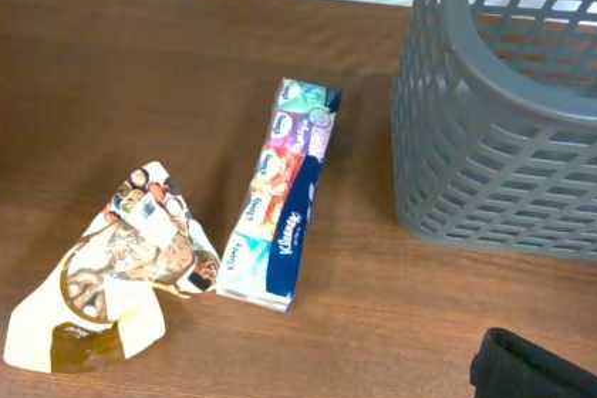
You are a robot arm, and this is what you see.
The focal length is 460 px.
The real-world width of the colourful tissue pack is close to 6.4 cm.
Tip to tip, the snack packet at (85, 323) measures about 19.3 cm.
The distance from the camera to the snack packet at (85, 323) is 42.3 cm.
